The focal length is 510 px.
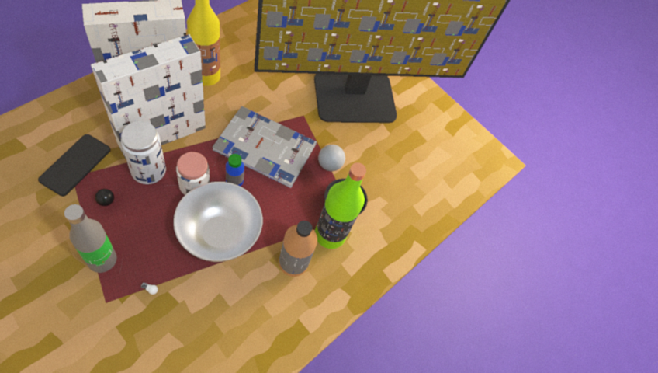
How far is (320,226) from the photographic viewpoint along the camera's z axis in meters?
1.141

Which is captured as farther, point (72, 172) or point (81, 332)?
point (72, 172)

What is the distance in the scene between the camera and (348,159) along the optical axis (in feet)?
4.349

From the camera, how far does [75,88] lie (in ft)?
4.223

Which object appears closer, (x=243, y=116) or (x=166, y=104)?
(x=166, y=104)

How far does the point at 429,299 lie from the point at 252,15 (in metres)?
1.215

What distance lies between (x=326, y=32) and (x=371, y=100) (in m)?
0.288

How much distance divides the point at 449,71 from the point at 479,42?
0.115 m

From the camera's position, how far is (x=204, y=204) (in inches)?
46.14

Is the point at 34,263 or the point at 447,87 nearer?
the point at 34,263

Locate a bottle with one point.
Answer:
[297,249]

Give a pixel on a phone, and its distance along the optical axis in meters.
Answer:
(74, 165), 1.179 meters

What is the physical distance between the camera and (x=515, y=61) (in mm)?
2701

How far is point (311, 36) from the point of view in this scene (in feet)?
3.926

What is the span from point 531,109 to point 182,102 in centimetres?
193.7

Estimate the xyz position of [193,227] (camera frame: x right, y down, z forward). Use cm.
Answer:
(-30.4, 9.2, 115.2)

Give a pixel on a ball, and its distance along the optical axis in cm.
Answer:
(331, 158), 124.5 cm

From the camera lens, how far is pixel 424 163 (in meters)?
1.361

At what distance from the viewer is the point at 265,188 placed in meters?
1.244

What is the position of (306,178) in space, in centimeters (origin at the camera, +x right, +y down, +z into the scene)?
(-5.7, -2.0, 127.7)
